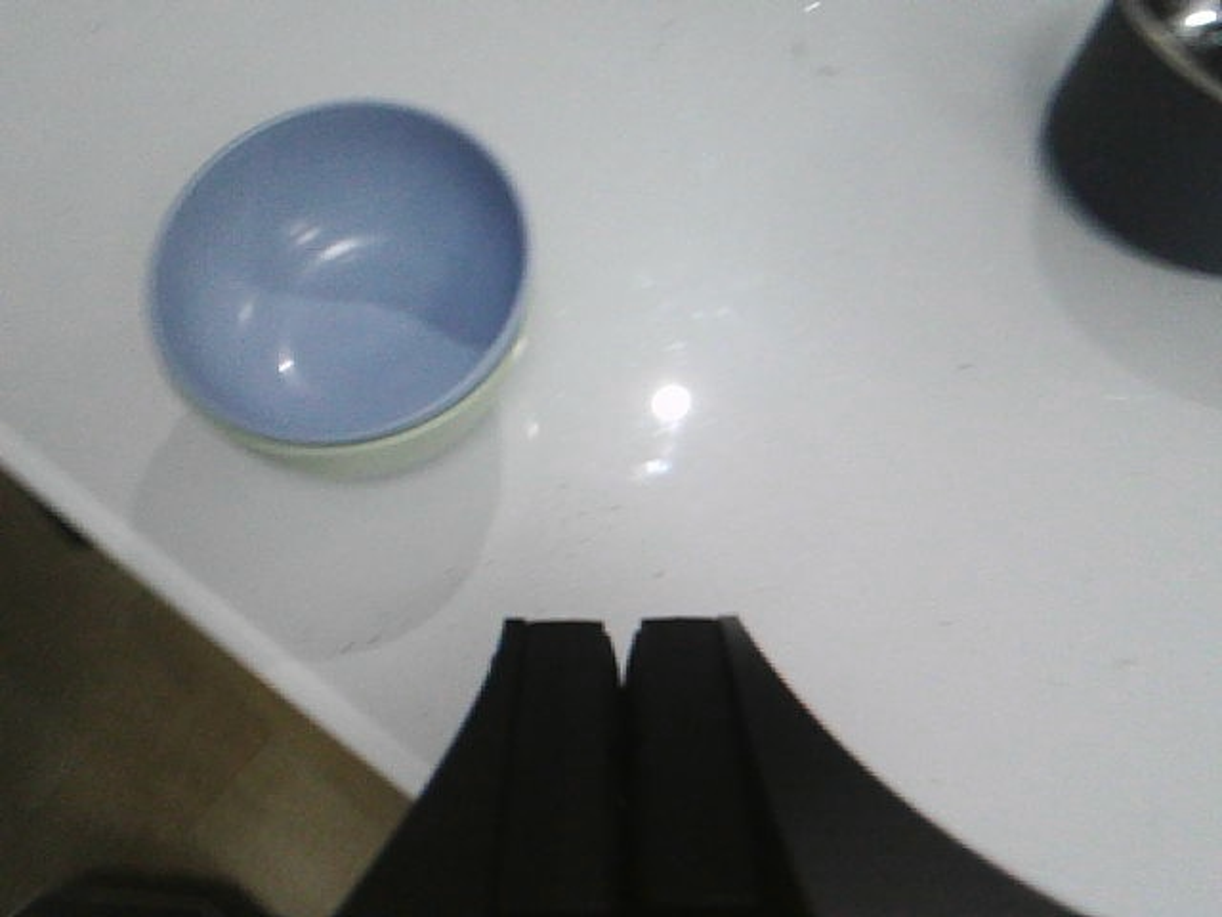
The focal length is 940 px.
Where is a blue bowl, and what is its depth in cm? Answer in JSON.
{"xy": [340, 256], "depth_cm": 39.0}
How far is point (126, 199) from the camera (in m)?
0.44
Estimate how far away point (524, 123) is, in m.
0.48
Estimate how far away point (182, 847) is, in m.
0.98
